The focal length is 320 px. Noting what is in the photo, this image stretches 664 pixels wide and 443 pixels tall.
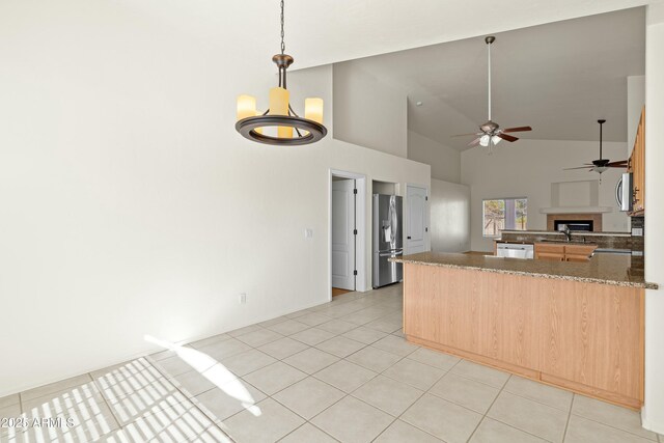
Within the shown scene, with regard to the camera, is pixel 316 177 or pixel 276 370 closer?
pixel 276 370

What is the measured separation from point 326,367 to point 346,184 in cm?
336

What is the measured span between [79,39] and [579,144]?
11.1 metres

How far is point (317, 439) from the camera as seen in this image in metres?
1.88

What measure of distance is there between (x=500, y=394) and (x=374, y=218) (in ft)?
11.6

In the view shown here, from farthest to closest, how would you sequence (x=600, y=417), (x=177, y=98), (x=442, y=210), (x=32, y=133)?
(x=442, y=210), (x=177, y=98), (x=32, y=133), (x=600, y=417)

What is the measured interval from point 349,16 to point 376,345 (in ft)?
10.3

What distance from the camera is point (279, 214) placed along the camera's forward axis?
13.6 feet

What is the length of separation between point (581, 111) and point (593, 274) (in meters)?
6.24

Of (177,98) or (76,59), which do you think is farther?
(177,98)

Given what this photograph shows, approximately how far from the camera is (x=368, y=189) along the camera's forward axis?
547 centimetres

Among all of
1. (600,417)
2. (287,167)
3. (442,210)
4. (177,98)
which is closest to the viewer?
(600,417)

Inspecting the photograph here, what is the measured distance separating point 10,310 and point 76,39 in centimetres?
222

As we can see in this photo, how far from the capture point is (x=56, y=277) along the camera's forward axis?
256cm

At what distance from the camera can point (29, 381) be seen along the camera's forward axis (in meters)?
2.45

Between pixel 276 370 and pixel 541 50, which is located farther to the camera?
pixel 541 50

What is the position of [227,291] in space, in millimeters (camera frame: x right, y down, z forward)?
(-1197, 798, 3645)

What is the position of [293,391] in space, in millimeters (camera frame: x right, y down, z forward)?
(-294, 1287, 2402)

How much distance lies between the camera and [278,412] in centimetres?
215

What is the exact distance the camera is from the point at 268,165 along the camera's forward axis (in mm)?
3996

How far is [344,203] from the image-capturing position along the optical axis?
550cm

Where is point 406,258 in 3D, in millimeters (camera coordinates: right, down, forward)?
(789, 397, 3377)

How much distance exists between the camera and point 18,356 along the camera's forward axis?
7.89ft
